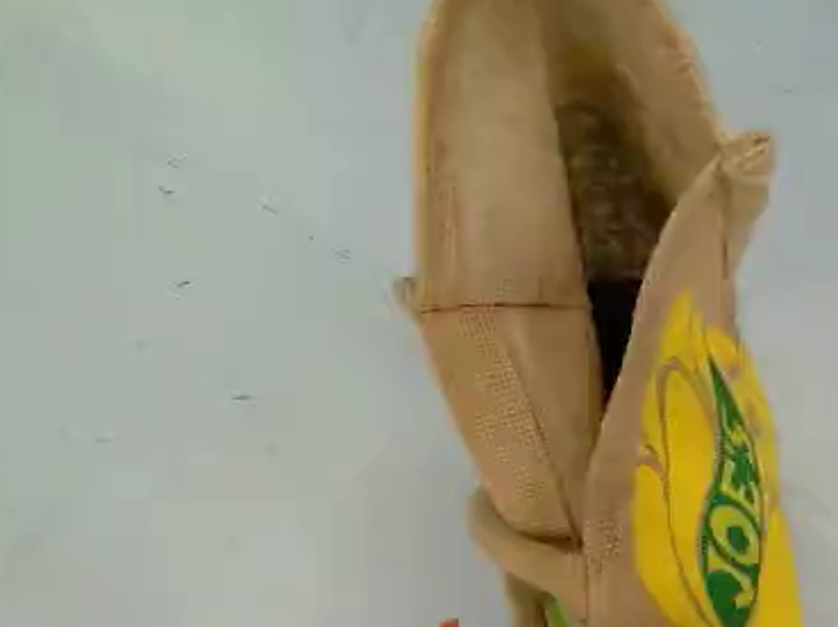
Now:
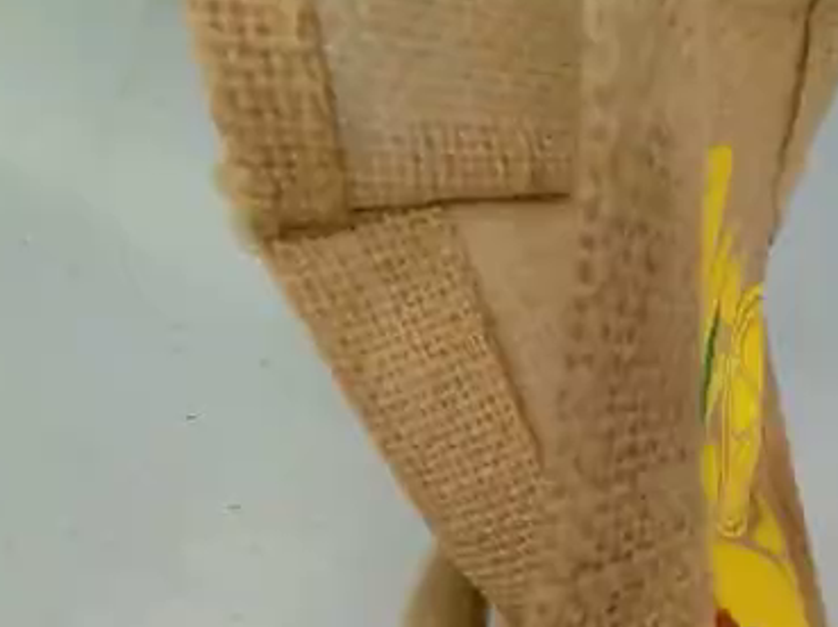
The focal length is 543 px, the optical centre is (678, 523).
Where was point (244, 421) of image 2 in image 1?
[247, 283]
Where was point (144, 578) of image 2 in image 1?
[142, 484]
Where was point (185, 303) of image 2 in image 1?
[170, 128]
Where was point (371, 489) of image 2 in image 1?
[405, 373]
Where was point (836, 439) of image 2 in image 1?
out of view
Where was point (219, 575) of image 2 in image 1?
[228, 482]
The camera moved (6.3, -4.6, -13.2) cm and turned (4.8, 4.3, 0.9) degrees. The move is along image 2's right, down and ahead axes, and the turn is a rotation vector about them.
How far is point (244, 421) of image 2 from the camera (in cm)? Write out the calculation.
Same point in image 1: (247, 283)
Lens distortion: small
Corrected for the turn = (247, 283) rotated by (-4.8, -4.3, -0.9) degrees = (189, 329)
Disparity in y = 329 - 421 = -92 px
Pixels from centre = 329 - 523 = -194 px
Depth = (focal length * move down - pixels from centre * move ahead) / disparity = (543 * (-4.6) - (-194) * (-13.2)) / (-92) = (-2497.8 - 2560.8) / (-92) = -5058.6 / (-92) = 55.0 cm
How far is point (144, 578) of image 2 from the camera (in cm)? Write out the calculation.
Same point in image 1: (142, 484)
Lens distortion: too large to triangulate
Estimated depth ~ 55.5 cm
